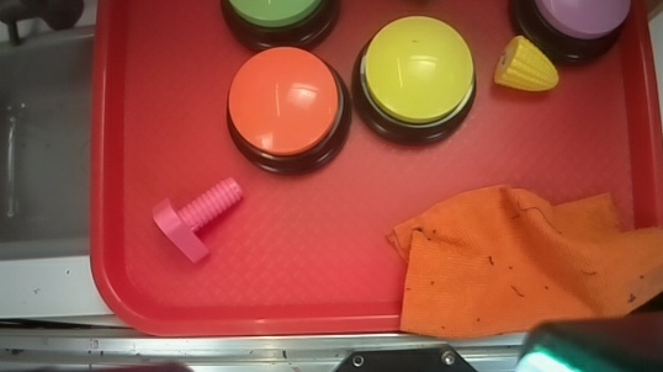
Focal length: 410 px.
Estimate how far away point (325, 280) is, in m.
0.286
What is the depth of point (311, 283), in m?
0.285
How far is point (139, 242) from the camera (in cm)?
28.3
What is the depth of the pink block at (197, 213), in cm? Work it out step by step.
True size: about 5.8 cm
Edges: (170, 241), (233, 179)
Apparent size = sqrt((233 - 170)^2 + (241 - 179)^2) = 88 px
Depth = focal length * true size / apparent size = 410 * 5.8 / 88 = 27.0 cm
